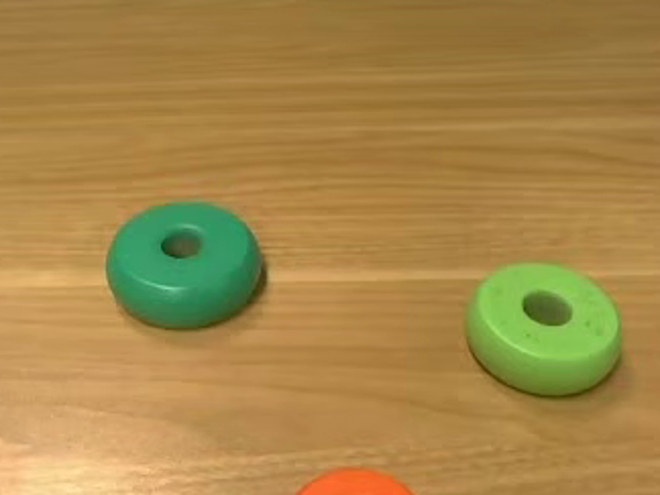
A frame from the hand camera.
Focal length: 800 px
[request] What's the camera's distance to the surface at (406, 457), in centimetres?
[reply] 25.2 centimetres
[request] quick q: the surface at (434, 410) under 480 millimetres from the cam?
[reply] Yes
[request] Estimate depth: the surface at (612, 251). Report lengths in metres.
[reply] 0.336 metres
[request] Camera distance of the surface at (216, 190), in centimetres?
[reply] 35.4 centimetres
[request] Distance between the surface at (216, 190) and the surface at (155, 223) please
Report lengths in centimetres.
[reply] 5.6 centimetres
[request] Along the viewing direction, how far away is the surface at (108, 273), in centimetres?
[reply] 29.0 centimetres
